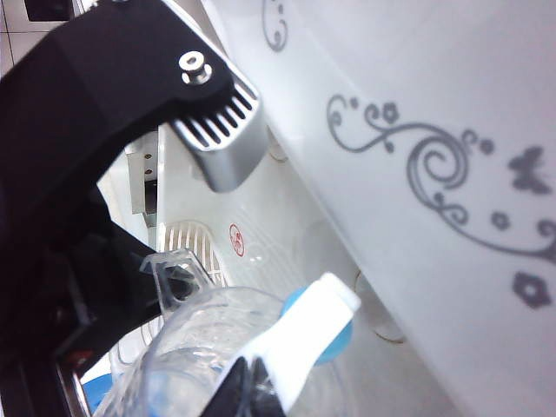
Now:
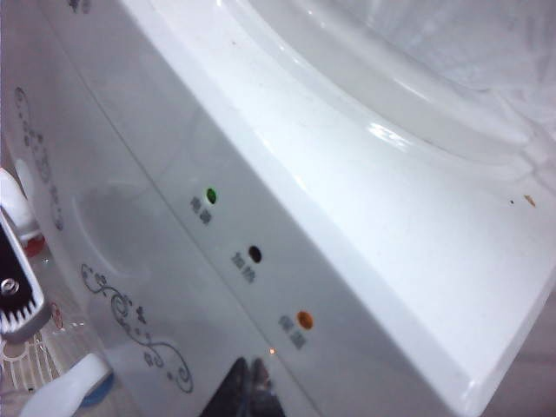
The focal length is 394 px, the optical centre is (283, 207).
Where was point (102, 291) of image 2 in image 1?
[384, 141]
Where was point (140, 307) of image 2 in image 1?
[531, 152]
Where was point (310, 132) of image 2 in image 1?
out of view
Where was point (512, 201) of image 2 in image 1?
out of view
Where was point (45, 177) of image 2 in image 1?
out of view
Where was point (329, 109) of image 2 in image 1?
out of view
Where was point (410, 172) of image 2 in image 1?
out of view
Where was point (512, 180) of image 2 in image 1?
out of view
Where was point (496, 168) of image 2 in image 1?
out of view
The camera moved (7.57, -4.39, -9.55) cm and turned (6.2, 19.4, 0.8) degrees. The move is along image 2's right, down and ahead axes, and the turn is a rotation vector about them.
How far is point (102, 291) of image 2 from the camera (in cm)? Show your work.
In image 1: (384, 141)
Lens distortion: small
With the camera's turn undone = (384, 141) rotated by (-6.2, -19.4, -0.8) degrees = (247, 185)
Shift in x = 247 − 102 = 145 px
Pixels from centre = 247 − 283 = -36 px
Depth = (focal length × move right − pixels from centre × move ahead) ÷ shift = (394 × 7.57 − (-36) × (-9.55)) ÷ 145 = (2982.58 − 343.8) ÷ 145 = 2638.78 ÷ 145 = 18.2 cm
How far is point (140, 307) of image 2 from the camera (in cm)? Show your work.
In image 1: (531, 152)
Lens distortion: small
With the camera's turn undone = (531, 152) rotated by (-6.2, -19.4, -0.8) degrees = (371, 198)
Shift in x = 371 − 140 = 231 px
Pixels from centre = 371 − 283 = 88 px
Depth = (focal length × move right − pixels from centre × move ahead) ÷ shift = (394 × 7.57 − 88 × (-9.55)) ÷ 231 = (2982.58 − (-840.4)) ÷ 231 = 3822.98 ÷ 231 = 16.5 cm
